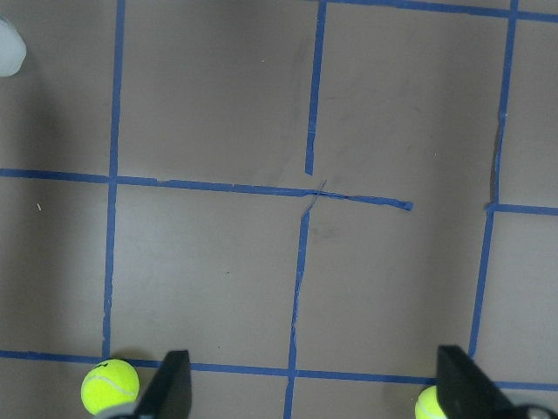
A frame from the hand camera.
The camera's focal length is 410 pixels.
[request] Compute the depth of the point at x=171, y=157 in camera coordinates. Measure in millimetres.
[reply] 502 mm
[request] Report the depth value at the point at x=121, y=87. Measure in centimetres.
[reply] 49.5 cm
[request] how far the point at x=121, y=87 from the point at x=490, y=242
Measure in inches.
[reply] 19.7 in
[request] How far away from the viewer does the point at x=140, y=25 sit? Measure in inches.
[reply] 19.2 in
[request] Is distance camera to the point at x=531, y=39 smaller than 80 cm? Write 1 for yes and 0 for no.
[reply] 1
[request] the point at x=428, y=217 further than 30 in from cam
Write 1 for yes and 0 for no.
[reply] 0
